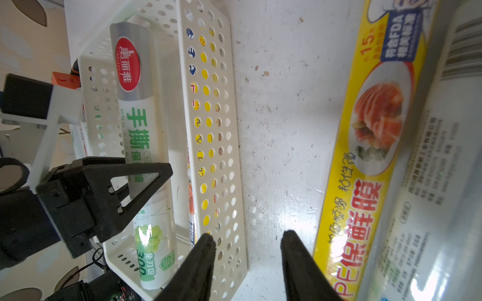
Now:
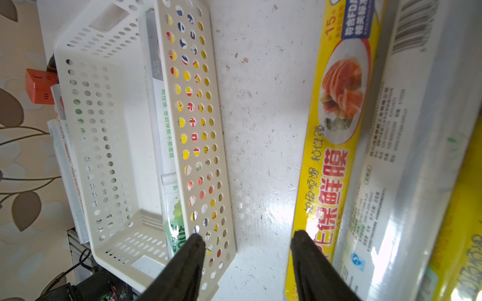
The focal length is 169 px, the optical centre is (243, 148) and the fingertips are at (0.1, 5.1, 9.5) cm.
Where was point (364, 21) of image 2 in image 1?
[408, 43]
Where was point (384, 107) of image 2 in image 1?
[429, 139]
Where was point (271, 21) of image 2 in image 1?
[295, 34]
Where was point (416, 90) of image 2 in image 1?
[473, 125]
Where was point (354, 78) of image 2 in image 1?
[394, 104]
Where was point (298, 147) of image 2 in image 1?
[320, 168]
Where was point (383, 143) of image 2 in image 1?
[427, 181]
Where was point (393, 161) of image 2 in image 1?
[440, 204]
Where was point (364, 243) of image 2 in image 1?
[398, 289]
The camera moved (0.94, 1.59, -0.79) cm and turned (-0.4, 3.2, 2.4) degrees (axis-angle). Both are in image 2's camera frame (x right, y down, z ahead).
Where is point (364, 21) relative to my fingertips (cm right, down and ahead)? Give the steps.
Match in image 1: (408, 43)
Lens distortion: small
Corrected for the turn = (408, 43) rotated by (0.4, -3.2, -2.4) degrees = (387, 40)
Shift in x = 387 - 364 = 23 px
Pixels from centre = 387 - 243 = 144 px
Depth = (focal length · move right - pixels from centre · move ahead) / shift = (169 · 0.94 - 144 · (-0.79)) / 23 = (158.86 - (-113.76)) / 23 = 272.62 / 23 = 11.9 cm
Right of the camera ≈ 8.5 cm
Down from the camera ≈ -8.3 cm
Offset = (right, down, depth) - fingertips = (8.5, -8.3, 11.9) - (0.1, 5.1, 9.5) = (8.4, -13.4, 2.4) cm
If I closed now, would that point be between the fingertips? no
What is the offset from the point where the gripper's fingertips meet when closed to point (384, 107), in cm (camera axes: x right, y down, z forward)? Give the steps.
Match in image 1: (429, 139)
Lens distortion: small
Corrected for the turn = (429, 139) rotated by (0.4, -3.2, -2.4) degrees = (409, 131)
Shift in x = 409 - 384 = 25 px
Pixels from centre = 409 - 243 = 166 px
Depth = (focal length · move right - pixels from centre · move ahead) / shift = (169 · 0.94 - 166 · (-0.79)) / 25 = (158.86 - (-131.14)) / 25 = 290 / 25 = 11.6 cm
Right of the camera ≈ 9.7 cm
Down from the camera ≈ -2.6 cm
Offset = (right, down, depth) - fingertips = (9.7, -2.6, 11.6) - (0.1, 5.1, 9.5) = (9.6, -7.7, 2.1) cm
If I closed now, would that point be between the fingertips? no
